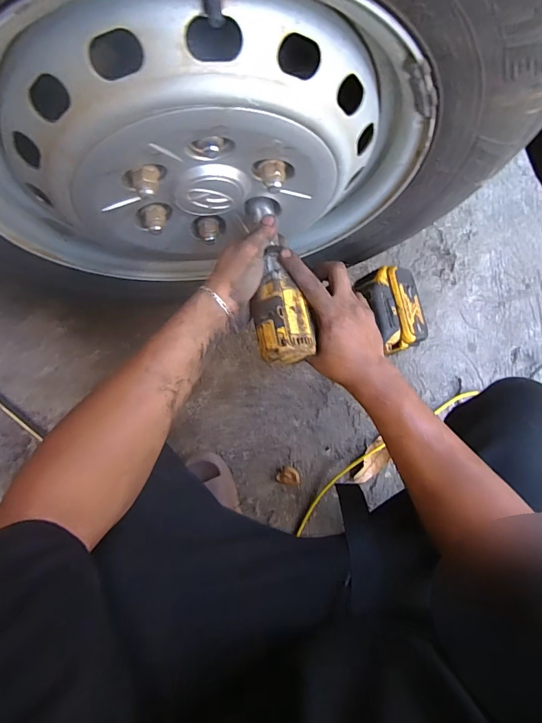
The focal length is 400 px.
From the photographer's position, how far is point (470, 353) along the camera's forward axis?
0.78 metres

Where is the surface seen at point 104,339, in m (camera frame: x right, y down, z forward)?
(-0.353, -0.047, 0.850)

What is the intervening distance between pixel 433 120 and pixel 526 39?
91mm

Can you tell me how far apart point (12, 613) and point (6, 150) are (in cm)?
35.3

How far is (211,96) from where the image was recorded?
0.28m

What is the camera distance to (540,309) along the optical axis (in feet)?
2.51

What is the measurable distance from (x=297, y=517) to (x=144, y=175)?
2.118 feet

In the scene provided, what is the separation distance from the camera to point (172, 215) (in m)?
0.45

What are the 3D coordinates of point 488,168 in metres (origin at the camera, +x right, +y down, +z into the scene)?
(0.226, -0.200, 0.416)

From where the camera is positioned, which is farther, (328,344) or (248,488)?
(248,488)

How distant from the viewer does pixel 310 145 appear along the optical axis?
13.53 inches

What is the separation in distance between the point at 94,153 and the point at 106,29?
3.53 inches

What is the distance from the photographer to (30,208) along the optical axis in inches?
16.93

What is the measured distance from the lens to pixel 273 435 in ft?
2.58

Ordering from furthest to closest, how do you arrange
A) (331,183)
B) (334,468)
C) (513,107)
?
(334,468) → (331,183) → (513,107)

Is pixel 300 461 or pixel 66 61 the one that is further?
pixel 300 461

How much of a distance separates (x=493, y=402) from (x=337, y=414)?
36.3 cm

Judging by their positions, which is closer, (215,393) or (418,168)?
(418,168)

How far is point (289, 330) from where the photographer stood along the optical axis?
1.329 feet

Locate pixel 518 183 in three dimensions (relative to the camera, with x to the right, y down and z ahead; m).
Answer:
(0.482, -0.347, 0.782)

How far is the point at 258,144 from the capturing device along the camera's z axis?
34.0 cm

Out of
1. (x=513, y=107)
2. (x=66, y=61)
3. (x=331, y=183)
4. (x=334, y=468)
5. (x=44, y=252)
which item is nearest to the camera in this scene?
(x=66, y=61)

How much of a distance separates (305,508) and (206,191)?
1.977 ft
